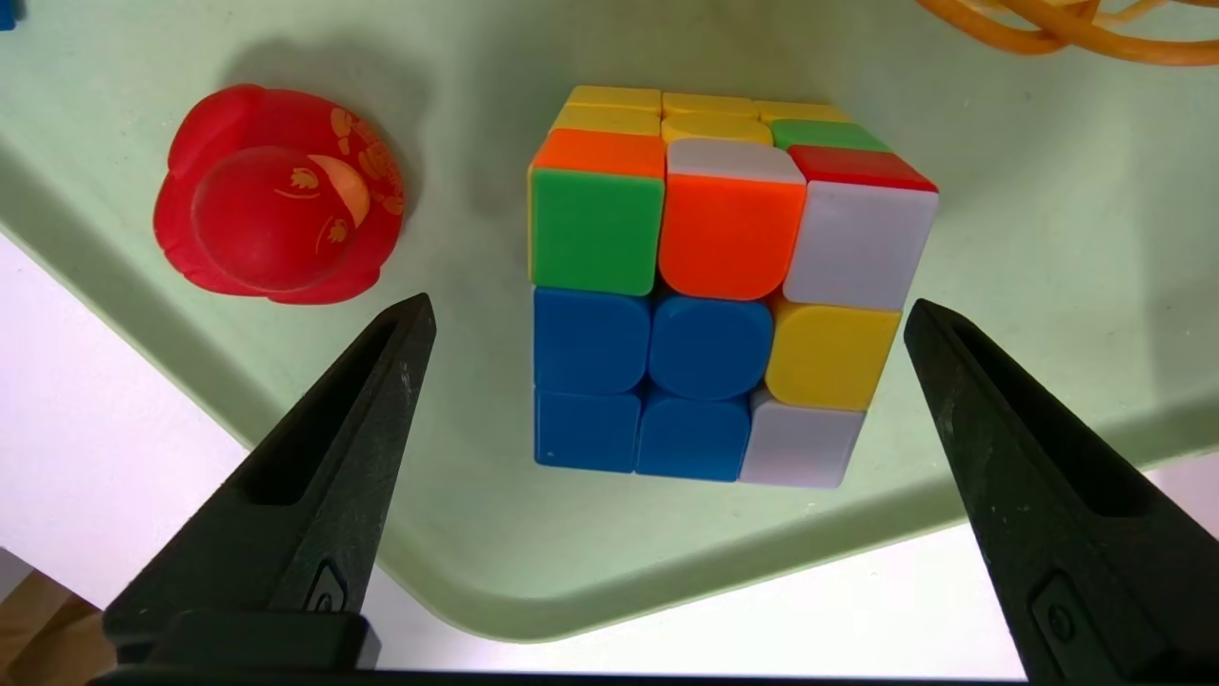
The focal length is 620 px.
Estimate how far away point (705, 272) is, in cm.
8.8
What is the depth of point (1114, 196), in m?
0.14
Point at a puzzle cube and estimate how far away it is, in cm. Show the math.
Pixel: (705, 305)
Edge pixels: (530, 271), (902, 304)
Size in pixels = sqrt((902 - 530)^2 + (304 - 271)^2) = 373 px
Actual size ≈ 5.4 cm
Depth = focal length * actual size / size in pixels = 620 * 5.4 / 373 = 9.0 cm
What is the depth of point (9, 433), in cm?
19.1
